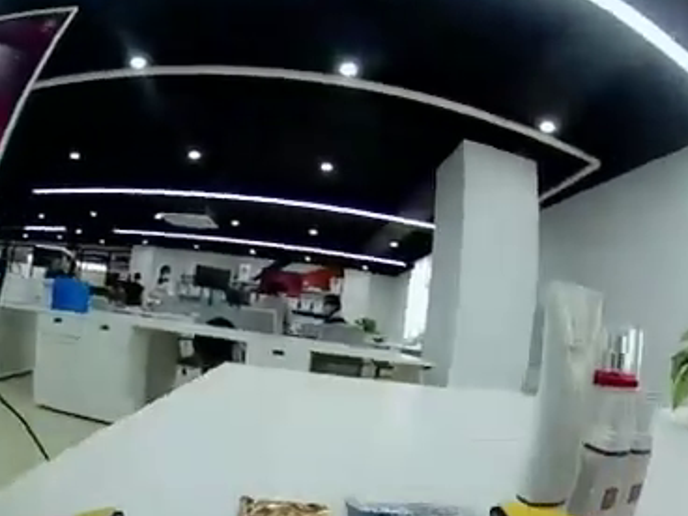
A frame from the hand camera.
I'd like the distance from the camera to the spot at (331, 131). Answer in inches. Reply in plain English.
Seen from the camera, the spot at (331, 131) lies at a depth of 138.9 in.
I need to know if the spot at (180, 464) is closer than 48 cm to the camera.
yes
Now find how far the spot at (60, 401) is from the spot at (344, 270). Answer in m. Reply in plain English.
The spot at (344, 270) and the spot at (60, 401) are 3.437 m apart.
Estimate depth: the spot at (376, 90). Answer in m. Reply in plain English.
The camera sees the spot at (376, 90) at a depth of 2.707 m.
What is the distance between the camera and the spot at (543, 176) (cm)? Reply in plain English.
The depth of the spot at (543, 176) is 349.0 cm.
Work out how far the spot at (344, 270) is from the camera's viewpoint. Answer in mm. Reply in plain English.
From where the picture was taken, the spot at (344, 270) is about 4776 mm away.
